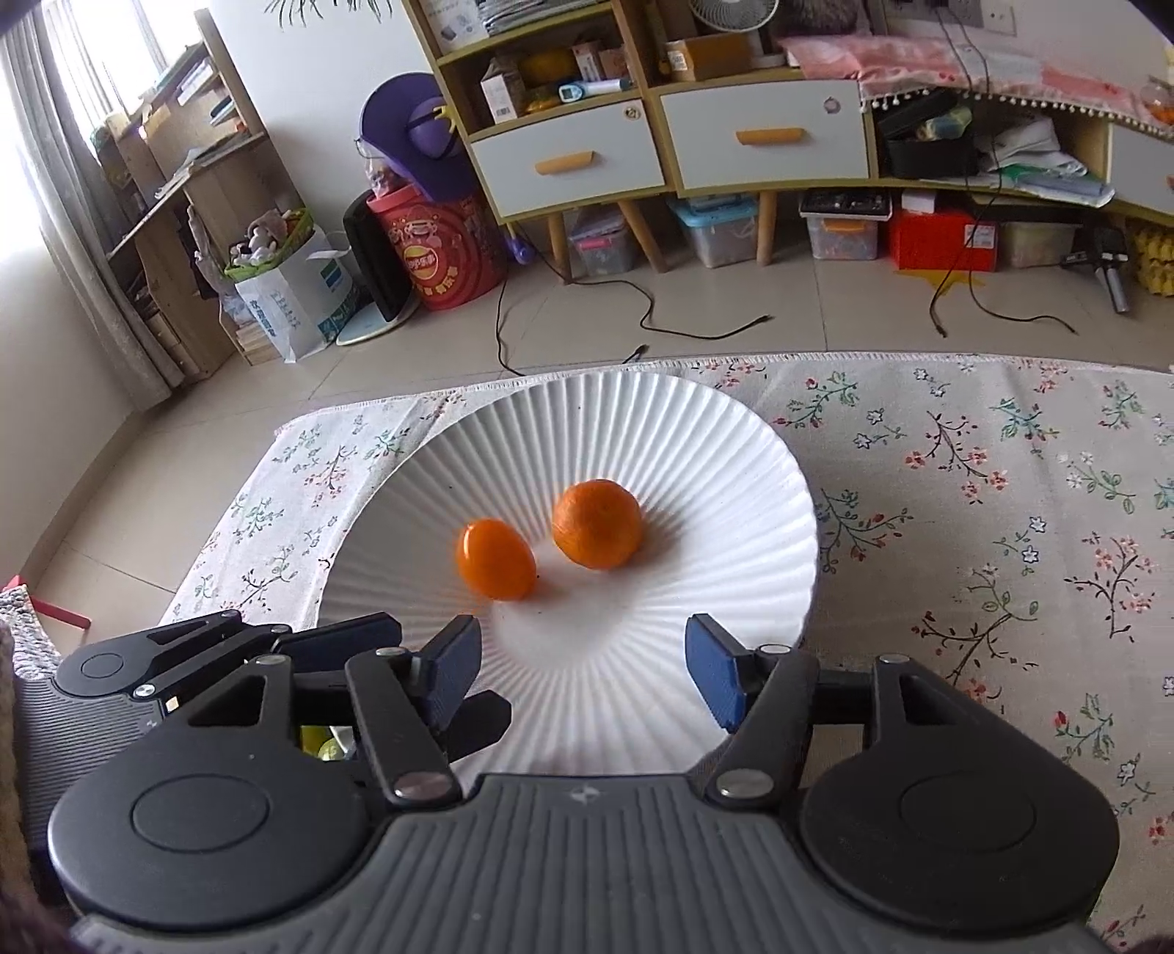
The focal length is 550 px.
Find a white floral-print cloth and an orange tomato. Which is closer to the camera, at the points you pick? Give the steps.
White floral-print cloth: at (996, 501), depth ≈ 19.9 cm
Orange tomato: at (495, 561), depth ≈ 22.5 cm
Compare the depths: 19.9 < 22.5
Answer: white floral-print cloth
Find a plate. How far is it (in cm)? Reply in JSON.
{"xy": [588, 657], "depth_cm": 20.8}
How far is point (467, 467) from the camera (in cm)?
27.2
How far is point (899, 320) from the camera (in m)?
0.795
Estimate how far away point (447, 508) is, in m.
0.265
